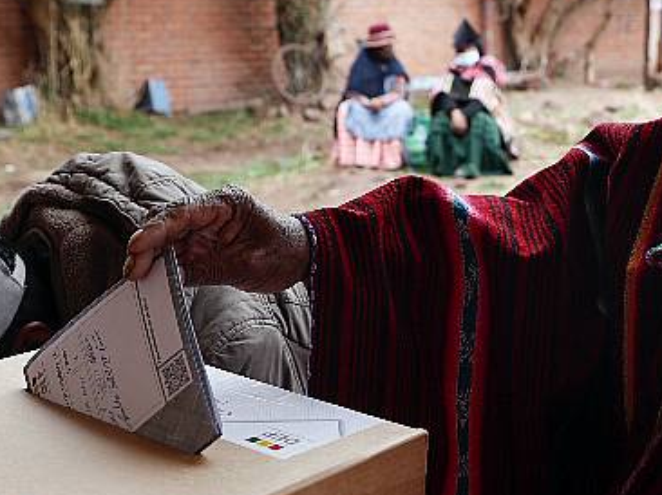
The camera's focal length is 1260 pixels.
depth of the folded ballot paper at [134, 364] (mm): 820
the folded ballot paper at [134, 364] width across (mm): 116
